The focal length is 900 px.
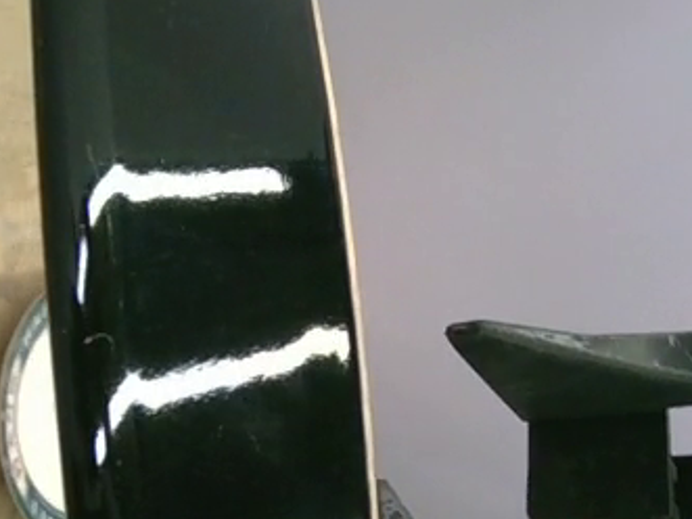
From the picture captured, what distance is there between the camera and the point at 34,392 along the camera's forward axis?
1.896ft

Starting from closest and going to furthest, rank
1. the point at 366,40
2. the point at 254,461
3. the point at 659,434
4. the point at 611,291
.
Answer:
the point at 254,461 → the point at 659,434 → the point at 611,291 → the point at 366,40

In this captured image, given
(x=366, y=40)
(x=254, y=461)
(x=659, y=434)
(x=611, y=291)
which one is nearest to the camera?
(x=254, y=461)

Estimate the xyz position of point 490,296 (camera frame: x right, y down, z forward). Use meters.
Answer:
(0.141, 0.038, 0.888)

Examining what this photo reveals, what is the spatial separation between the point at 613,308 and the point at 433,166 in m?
0.223

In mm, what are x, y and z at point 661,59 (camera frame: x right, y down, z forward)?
(278, -174, 811)

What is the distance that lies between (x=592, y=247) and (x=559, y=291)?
0.052 m

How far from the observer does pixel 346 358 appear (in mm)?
77

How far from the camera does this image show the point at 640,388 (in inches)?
11.45

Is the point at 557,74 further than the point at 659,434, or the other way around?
the point at 557,74

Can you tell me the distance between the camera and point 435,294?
91.3 cm

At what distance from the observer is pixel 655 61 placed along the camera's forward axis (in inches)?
32.02

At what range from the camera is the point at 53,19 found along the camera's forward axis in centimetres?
7.7

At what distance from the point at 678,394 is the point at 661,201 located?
562 mm

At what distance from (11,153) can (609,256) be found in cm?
52.4

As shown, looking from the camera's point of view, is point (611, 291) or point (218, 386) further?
point (611, 291)

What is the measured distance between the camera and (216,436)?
0.072 meters

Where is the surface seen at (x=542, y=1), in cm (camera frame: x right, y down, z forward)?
(18.1, -23.6, 85.4)

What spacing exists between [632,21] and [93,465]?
831 millimetres

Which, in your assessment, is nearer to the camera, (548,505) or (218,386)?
(218,386)

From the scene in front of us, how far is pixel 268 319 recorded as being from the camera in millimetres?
75

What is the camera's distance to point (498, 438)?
2.929 feet
